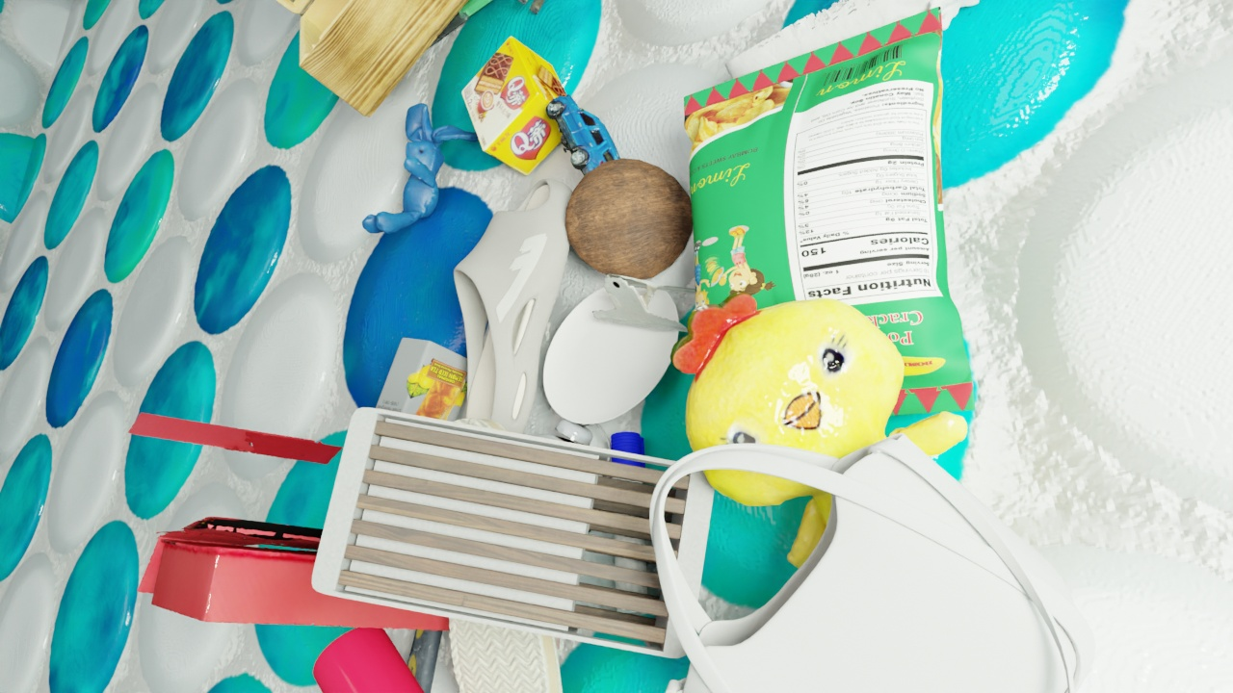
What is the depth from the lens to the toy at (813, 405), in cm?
52.3
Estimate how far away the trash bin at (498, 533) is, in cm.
58.9
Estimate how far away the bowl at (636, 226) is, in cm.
74.0
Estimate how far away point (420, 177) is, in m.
0.944
